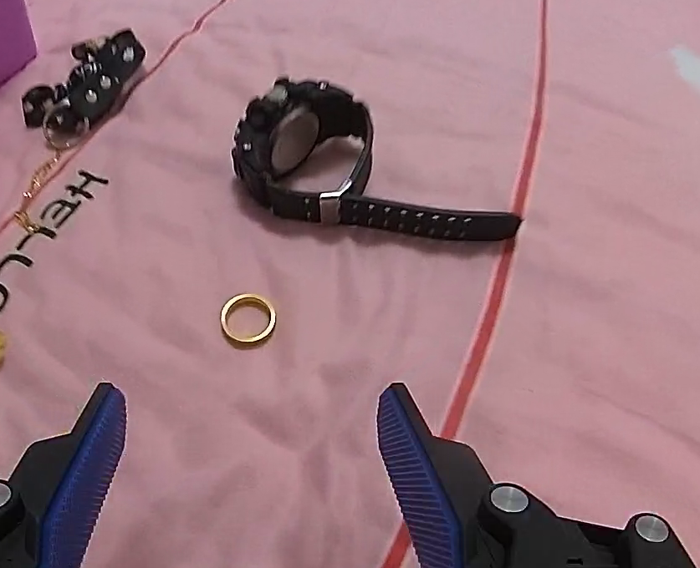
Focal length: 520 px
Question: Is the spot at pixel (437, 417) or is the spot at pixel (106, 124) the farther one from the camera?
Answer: the spot at pixel (106, 124)

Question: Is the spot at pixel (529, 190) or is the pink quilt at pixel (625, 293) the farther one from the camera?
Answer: the spot at pixel (529, 190)

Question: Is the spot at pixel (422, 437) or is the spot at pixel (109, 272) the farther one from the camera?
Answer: the spot at pixel (109, 272)

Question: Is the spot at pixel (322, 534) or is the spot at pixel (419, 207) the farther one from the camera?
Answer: the spot at pixel (419, 207)

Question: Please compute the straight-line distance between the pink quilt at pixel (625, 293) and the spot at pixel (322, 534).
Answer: 16.2 cm

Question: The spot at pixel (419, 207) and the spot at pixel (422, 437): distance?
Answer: 13.4 cm

